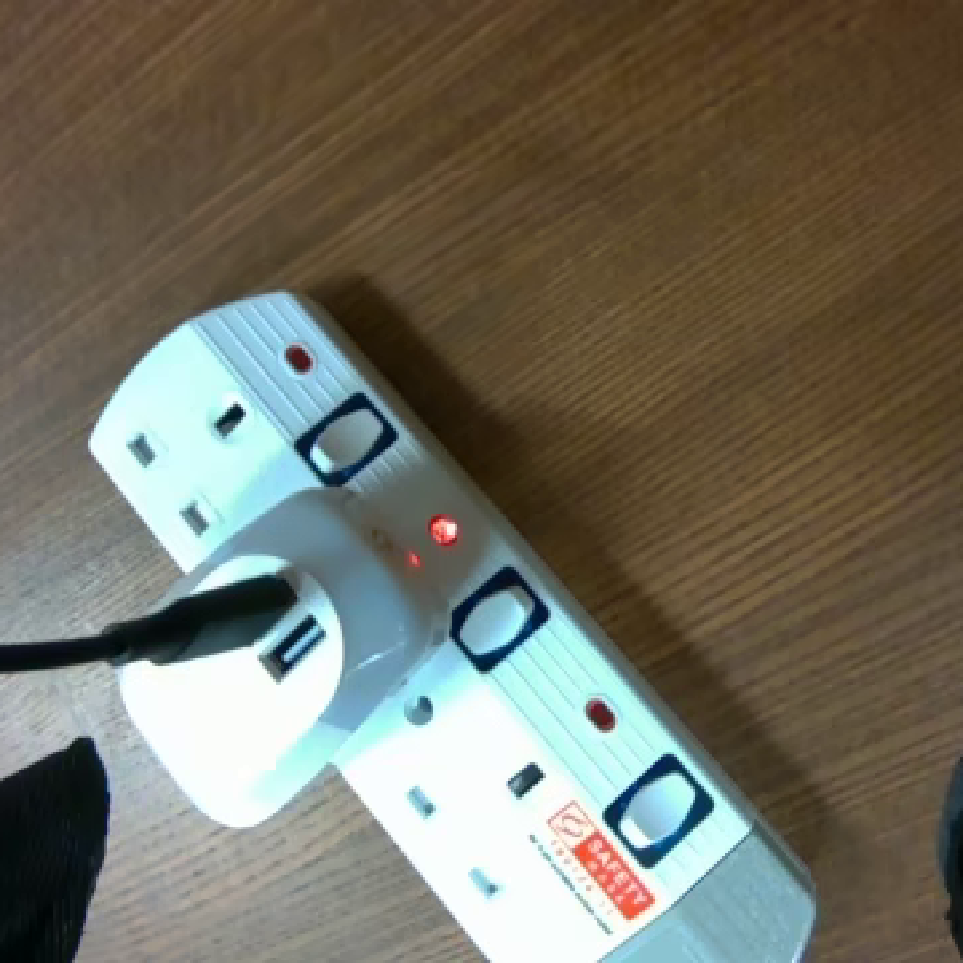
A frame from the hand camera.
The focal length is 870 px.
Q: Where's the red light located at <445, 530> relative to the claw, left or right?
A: left
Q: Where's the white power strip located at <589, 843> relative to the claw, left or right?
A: right
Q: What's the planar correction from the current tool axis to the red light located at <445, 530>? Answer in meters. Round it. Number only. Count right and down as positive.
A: -0.02, 0.02
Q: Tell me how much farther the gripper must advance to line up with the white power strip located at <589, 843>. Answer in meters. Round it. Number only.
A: 0.07
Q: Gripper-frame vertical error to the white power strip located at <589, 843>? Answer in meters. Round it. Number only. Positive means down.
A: 0.08
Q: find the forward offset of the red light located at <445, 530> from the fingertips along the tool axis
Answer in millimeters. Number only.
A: 105
